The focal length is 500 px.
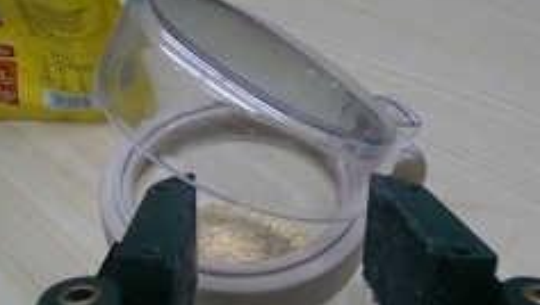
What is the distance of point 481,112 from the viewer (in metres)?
0.336

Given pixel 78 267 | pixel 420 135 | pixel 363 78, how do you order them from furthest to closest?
pixel 363 78 → pixel 420 135 → pixel 78 267

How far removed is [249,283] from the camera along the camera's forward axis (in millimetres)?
116

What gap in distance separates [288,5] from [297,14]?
0.057 feet

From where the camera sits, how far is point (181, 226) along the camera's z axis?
0.082 metres

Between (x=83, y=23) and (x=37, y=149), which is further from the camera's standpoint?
(x=37, y=149)

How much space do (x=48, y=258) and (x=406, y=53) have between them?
29.2 centimetres

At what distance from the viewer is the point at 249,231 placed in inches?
6.90

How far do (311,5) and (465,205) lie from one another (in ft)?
0.793

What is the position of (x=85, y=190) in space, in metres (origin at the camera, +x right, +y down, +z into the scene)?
(-0.099, 0.020, 0.261)

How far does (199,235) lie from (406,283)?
0.313 feet

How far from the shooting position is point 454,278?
0.239 feet

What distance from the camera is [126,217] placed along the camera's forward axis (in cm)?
11.3

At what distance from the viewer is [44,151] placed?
11.08 inches

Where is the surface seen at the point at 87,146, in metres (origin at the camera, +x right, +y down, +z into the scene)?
(-0.108, -0.003, 0.287)

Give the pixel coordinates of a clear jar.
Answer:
(238, 285)

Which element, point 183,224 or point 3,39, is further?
point 3,39

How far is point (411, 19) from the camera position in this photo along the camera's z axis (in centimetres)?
43.2
